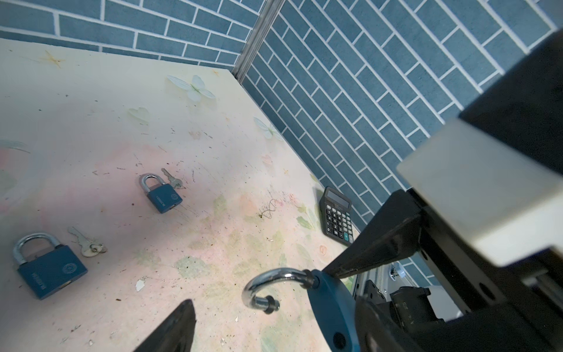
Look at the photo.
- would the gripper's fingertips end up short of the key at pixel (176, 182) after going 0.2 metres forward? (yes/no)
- Yes
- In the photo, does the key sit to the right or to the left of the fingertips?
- Left
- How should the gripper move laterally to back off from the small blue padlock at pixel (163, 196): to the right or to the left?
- Right
